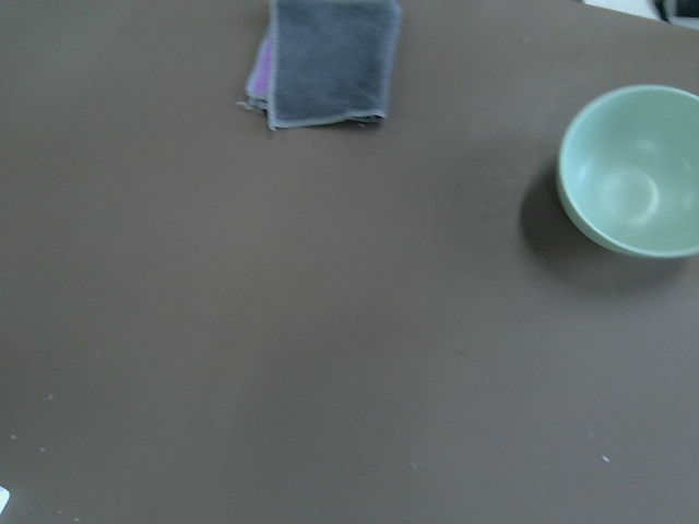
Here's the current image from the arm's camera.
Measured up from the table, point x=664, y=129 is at four centimetres.
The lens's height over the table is forty-one centimetres.
